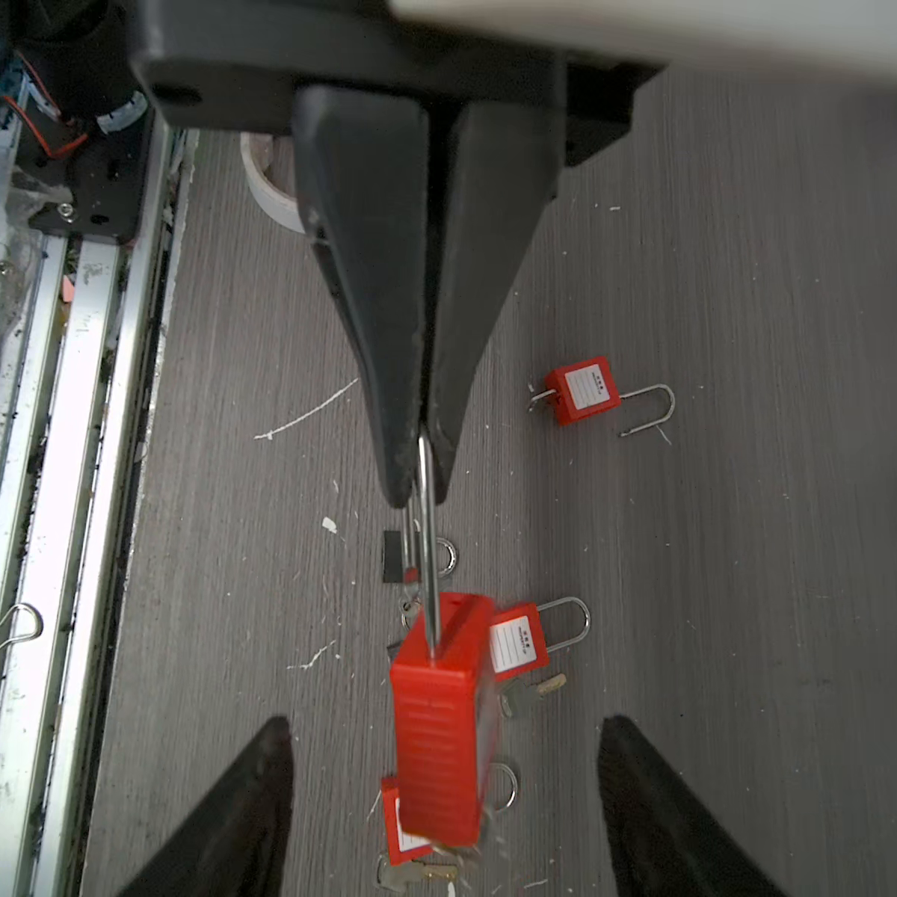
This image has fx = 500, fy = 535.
1. Assuming the key near (520, 696) and the red lock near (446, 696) were identical in real size, which would cover fewer pixels, the key near (520, 696) or the red lock?
the key
2. Relative to the red lock, does the key near (520, 696) belong to the foreground or the background of the shot?
the background
